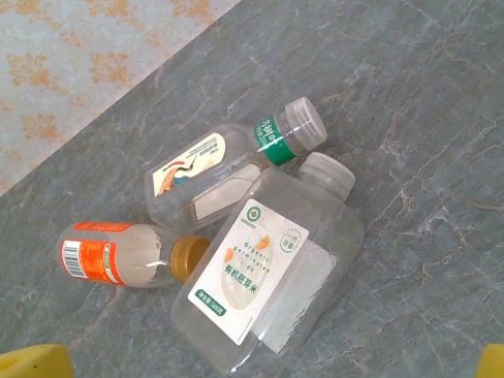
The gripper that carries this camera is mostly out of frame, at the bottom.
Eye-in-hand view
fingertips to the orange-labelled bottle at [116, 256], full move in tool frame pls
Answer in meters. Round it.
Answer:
0.14 meters left; 0.11 meters down; 0.23 meters forward
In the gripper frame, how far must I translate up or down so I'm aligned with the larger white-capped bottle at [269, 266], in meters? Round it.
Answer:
0.08 meters down
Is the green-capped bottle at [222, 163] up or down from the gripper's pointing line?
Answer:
down
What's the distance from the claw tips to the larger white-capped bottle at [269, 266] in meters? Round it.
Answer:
0.18 meters
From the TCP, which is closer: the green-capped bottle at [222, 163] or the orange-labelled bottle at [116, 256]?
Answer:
the green-capped bottle
